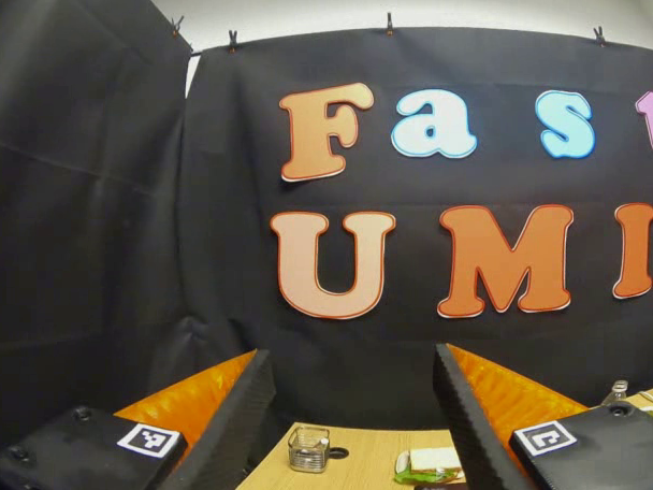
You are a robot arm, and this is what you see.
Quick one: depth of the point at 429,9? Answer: 1.222m.
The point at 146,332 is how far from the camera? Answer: 0.695m.
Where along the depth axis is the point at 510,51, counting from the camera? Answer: 0.731m.
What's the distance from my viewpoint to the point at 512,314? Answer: 0.721m.
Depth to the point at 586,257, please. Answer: 0.681m.
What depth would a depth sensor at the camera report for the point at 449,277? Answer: 0.752m.
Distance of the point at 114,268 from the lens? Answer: 0.610m.
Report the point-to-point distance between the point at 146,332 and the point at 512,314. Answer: 0.850m.
